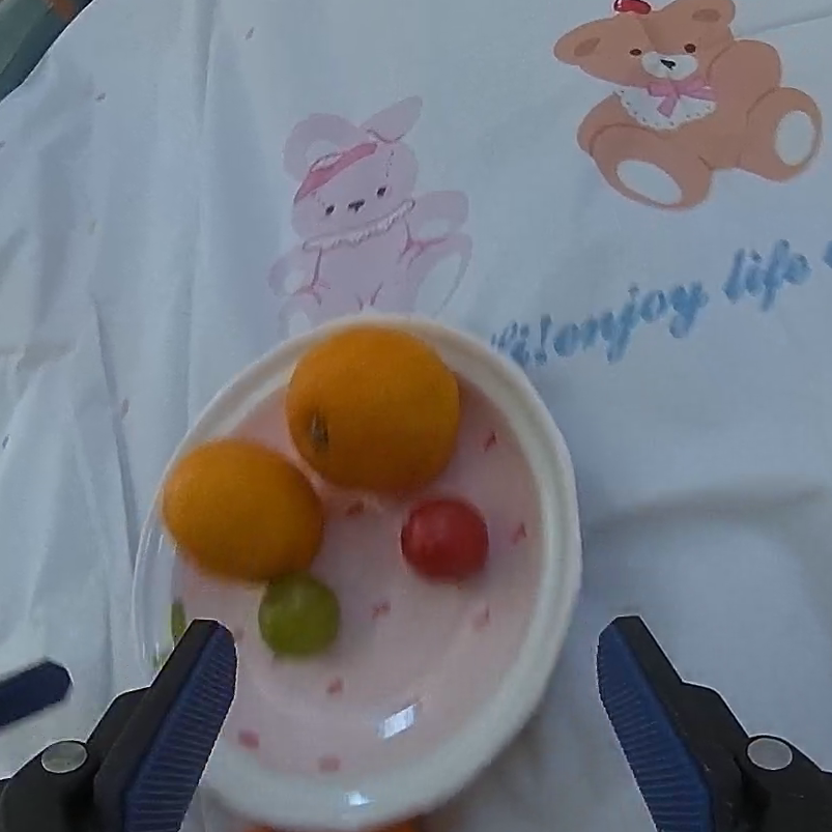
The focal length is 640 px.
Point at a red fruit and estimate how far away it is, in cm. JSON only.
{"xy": [445, 538], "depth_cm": 20.8}
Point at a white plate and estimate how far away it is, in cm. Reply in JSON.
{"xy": [525, 667], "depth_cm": 18.1}
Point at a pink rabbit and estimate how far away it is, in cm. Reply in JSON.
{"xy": [354, 211], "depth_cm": 30.0}
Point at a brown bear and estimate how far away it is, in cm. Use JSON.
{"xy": [691, 97], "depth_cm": 22.0}
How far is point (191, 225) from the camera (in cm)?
35.2
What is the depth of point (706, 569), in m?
0.18
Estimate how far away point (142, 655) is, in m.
0.26
